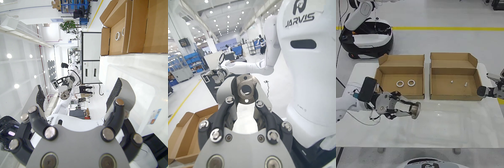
Depth of the flange at (247, 99) from the viewer?

0.14 meters

Q: distance between the flange at (247, 99) and the spot at pixel (321, 102)?

0.23 meters

How much more remote from the camera is the spot at pixel (261, 43) than the spot at pixel (288, 27)?

5.57 meters

Straight-line distance, the spot at pixel (288, 27) to the spot at pixel (252, 31)?

8.00 meters

From where this photo was taken, how far away is the spot at pixel (190, 103)?

2.17 meters

